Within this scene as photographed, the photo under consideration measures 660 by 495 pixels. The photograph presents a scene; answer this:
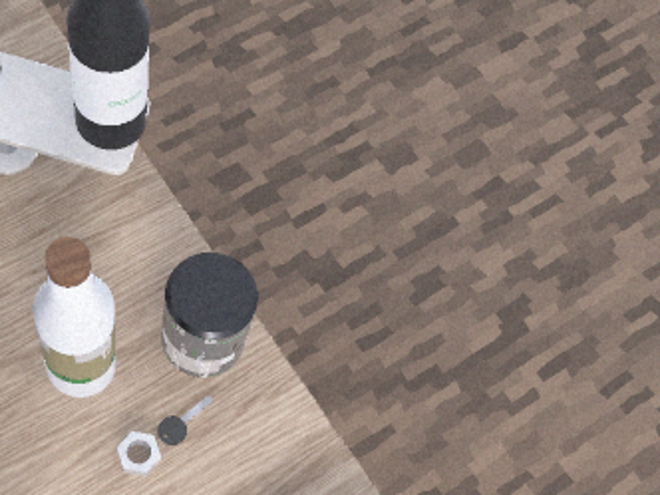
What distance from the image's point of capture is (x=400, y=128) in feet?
5.981

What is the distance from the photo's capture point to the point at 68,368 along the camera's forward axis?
815 millimetres

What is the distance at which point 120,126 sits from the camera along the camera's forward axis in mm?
849

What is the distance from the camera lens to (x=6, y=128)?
87.2cm

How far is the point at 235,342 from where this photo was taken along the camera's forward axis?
2.782ft

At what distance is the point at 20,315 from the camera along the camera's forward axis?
906 millimetres
